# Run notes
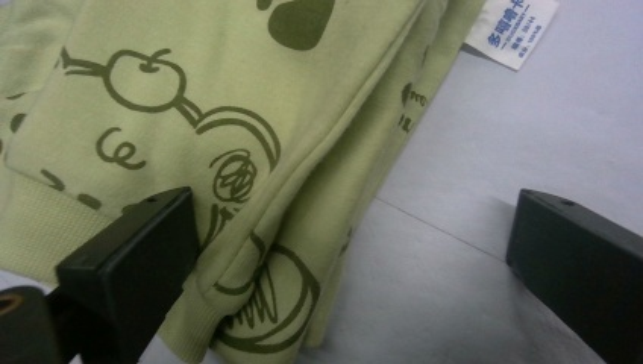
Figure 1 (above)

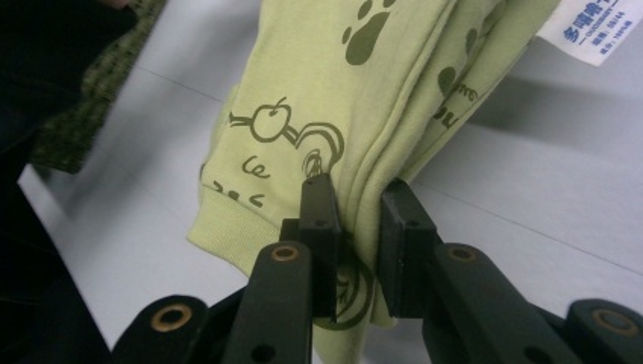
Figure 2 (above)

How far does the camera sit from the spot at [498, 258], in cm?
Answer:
Estimated at 13.2cm.
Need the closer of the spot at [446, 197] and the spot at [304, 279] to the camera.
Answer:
Looks like the spot at [304, 279].
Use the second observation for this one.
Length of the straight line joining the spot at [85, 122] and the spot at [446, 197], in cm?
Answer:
35.4cm or so.
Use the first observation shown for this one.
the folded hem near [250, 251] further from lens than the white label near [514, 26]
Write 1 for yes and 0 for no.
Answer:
0
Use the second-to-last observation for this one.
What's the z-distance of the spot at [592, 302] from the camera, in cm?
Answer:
About 6.2cm.
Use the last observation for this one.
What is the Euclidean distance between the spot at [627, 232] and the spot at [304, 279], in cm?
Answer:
It comes to 12.1cm.
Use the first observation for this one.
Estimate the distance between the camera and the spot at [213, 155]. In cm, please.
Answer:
Somewhere near 8.7cm.
